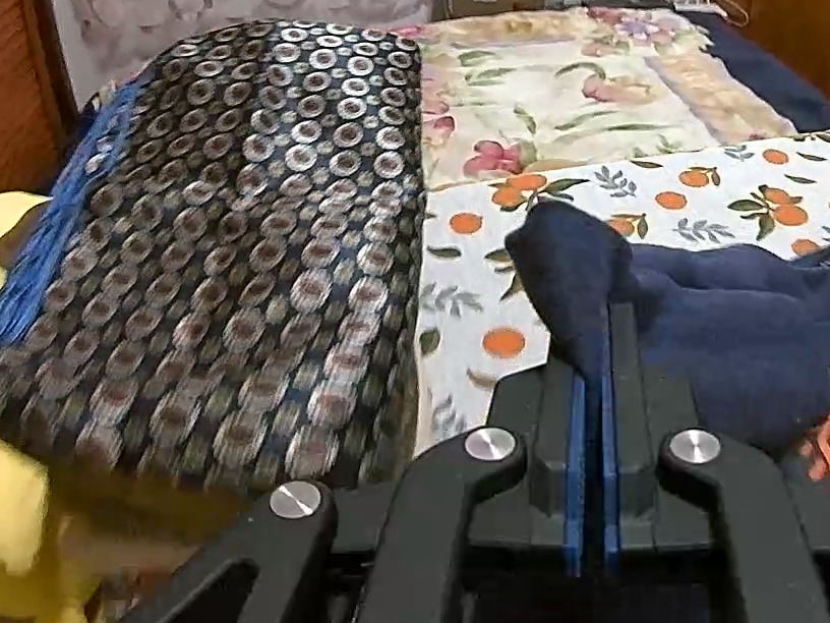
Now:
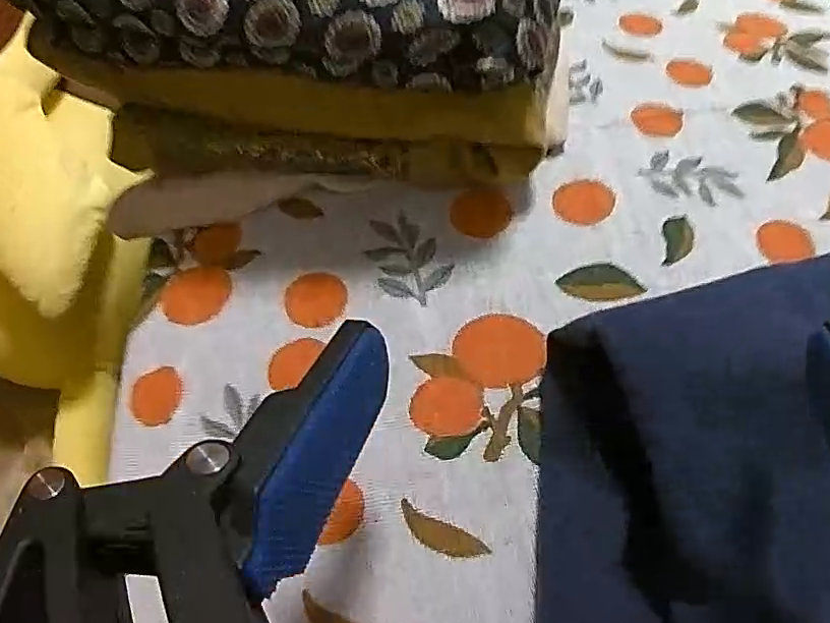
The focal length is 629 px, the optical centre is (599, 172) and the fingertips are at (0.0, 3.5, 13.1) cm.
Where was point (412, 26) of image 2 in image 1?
[269, 482]
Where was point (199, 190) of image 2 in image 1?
[133, 546]
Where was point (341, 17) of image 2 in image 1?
[211, 473]
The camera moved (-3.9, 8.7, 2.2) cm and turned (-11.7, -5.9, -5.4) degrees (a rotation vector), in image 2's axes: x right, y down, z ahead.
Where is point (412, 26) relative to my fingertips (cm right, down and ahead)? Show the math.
In image 1: (269, 482)
Lens distortion: too large to triangulate
Estimated depth ~ 15.8 cm
Right of the camera ~ -4.9 cm
Down from the camera ~ -3.9 cm
Offset = (right, down, depth) - fingertips = (-4.9, -3.9, 15.8) - (0.0, 3.5, 13.1) = (-4.9, -7.4, 2.7) cm
Between the fingers? no
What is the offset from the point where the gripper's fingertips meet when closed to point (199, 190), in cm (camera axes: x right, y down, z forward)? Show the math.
In image 1: (133, 546)
Lens distortion: too large to triangulate
Estimated depth ~ 18.3 cm
Right of the camera ~ -13.6 cm
Down from the camera ~ 0.6 cm
Offset = (right, down, depth) - fingertips = (-13.6, 0.6, 18.3) - (0.0, 3.5, 13.1) = (-13.6, -2.9, 5.2) cm
Between the fingers? no
